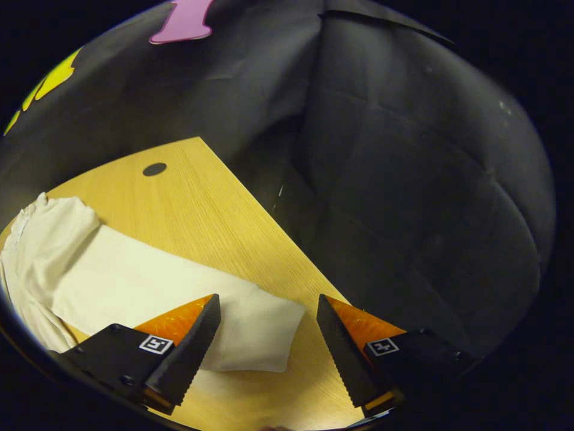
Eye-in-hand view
(1) For point <124, 149> and point <352, 325>, whose distance to the camera is larger?
Solution: Point <124, 149>
(2) Length of the straight line joining point <374, 337> and point <352, 325> in millimetres?
Solution: About 19 mm
(3) Let me know the depth of point <374, 337>. (in millimetres)
Solution: About 75 mm
(4) Check whether point <167, 316> lies at a greater depth than point <388, 343>. Write 1 for yes and 0 for no.
Solution: 1
